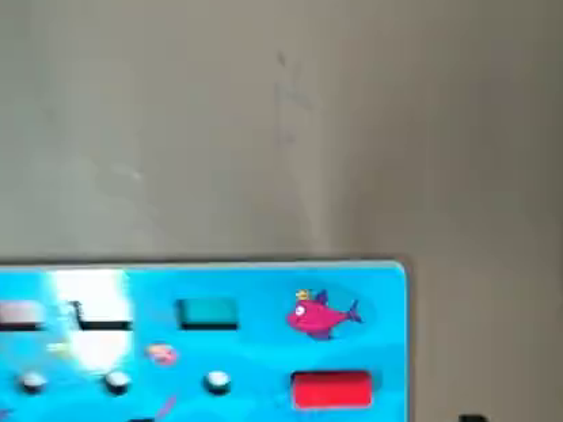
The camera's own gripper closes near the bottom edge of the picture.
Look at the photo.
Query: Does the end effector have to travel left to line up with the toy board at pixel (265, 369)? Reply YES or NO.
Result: YES
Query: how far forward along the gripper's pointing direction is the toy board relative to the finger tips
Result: 75 mm
